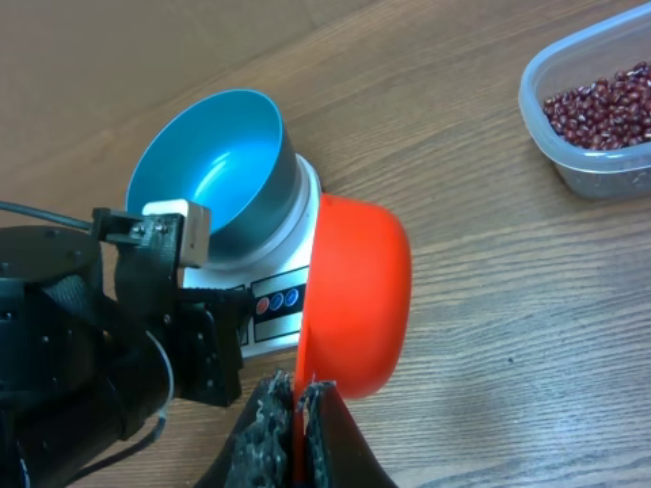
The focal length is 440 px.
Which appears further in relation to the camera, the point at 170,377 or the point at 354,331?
the point at 170,377

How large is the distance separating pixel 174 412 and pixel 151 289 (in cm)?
17.9

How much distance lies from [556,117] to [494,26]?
18.0cm

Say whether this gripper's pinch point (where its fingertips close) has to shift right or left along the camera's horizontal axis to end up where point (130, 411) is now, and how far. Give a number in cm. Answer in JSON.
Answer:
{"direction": "left", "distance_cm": 9.9}

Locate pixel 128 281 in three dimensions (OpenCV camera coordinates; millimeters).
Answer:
(-126, 24, 276)

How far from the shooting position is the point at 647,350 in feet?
0.905

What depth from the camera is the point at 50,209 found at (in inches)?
26.07

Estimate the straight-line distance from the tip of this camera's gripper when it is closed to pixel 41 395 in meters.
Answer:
0.146

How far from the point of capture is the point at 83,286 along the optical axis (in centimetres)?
17.8

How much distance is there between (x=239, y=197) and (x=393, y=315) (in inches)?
13.56

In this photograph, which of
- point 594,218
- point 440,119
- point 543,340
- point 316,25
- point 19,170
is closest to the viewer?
point 543,340

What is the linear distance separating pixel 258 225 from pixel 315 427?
0.297 m

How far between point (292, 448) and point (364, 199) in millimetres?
359

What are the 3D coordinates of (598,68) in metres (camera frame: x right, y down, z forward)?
(0.201, -0.130, 0.329)

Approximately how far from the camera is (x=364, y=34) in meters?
0.539

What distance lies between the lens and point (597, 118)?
1.024 feet

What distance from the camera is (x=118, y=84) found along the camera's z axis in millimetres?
645

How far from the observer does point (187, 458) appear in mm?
367

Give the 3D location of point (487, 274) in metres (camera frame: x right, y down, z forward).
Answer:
(0.123, 0.023, 0.339)

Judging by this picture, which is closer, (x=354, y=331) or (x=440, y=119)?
(x=354, y=331)

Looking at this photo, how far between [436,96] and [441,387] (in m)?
0.281

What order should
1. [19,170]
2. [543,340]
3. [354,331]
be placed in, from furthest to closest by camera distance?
[19,170] > [543,340] > [354,331]

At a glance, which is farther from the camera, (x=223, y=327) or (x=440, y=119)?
(x=440, y=119)

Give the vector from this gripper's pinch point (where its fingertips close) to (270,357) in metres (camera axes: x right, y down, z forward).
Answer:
(-0.044, 0.063, 0.285)

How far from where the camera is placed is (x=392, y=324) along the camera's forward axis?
0.113 meters

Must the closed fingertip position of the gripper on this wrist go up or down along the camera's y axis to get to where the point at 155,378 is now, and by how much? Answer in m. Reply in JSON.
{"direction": "down", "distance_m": 0.042}

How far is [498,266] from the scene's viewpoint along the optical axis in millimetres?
338
